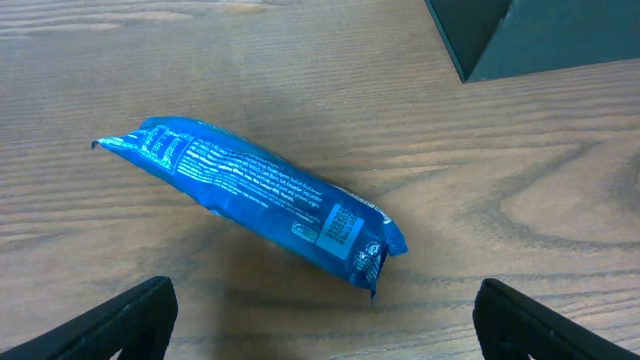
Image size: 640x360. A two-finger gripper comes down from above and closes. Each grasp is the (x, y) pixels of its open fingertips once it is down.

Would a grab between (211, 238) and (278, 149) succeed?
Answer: Yes

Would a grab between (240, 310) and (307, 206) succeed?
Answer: No

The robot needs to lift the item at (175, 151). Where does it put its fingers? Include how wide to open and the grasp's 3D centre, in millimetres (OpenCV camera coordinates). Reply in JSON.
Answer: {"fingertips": [[228, 243], [285, 154]], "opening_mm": 65, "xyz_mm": [-39, 9, 198]}

